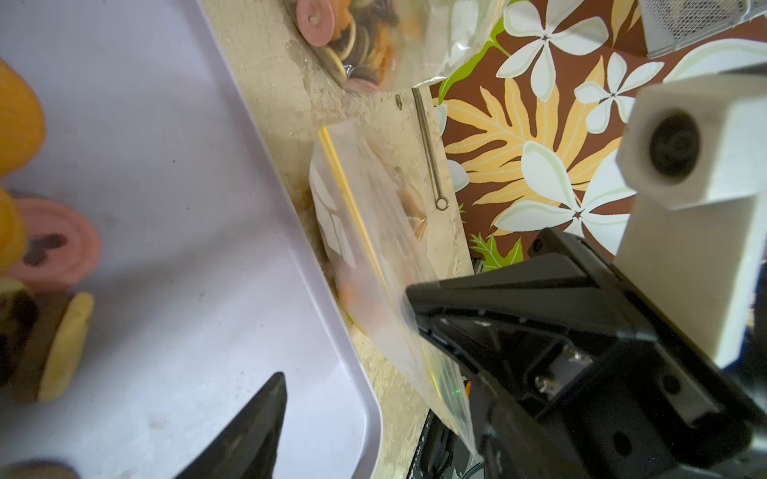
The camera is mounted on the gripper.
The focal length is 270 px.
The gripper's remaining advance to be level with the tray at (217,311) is 1.8 inches.
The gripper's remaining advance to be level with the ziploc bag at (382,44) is 8.1 inches.
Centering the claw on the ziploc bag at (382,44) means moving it 0.0 inches to the right and 4.8 inches up.
